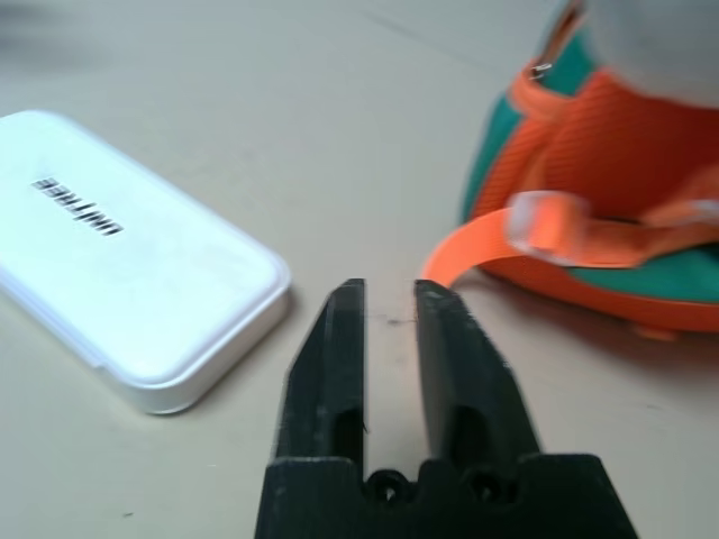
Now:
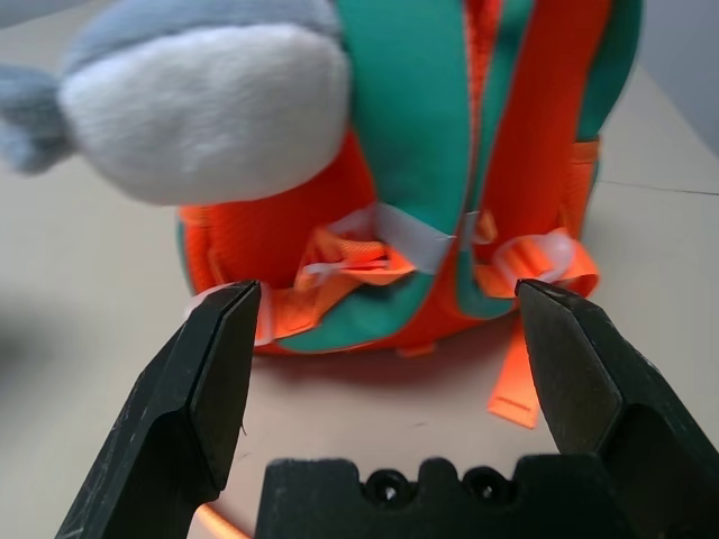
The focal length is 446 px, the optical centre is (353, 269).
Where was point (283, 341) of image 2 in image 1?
[576, 271]
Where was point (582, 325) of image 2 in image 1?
on the gripper
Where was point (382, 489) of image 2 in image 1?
on the gripper
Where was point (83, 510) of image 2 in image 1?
on the gripper
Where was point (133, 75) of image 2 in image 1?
out of view
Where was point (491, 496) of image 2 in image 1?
on the gripper
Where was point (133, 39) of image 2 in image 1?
out of view
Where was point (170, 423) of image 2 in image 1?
on the gripper
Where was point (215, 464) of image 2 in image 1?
on the gripper
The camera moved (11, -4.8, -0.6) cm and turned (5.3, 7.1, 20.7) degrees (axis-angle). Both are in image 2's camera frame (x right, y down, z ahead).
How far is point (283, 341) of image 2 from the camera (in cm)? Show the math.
In image 1: (576, 271)
Lens distortion: small
With the camera's turn undone = (576, 271) rotated by (-5.3, -7.1, -20.7) degrees = (506, 245)
Shift in x = 506 - 283 = 223 px
Pixels from centre = 506 - 353 = 153 px
Depth = (focal length × move right - pixels from centre × move ahead) / shift = (446 × 11 - 153 × (-0.6)) / 223 = (4906 - (-91.8)) / 223 = 4997.8 / 223 = 22.4 cm
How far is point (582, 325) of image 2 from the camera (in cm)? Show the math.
In image 1: it moves with the camera, so can't triangulate
Depth ≈ 9.1 cm
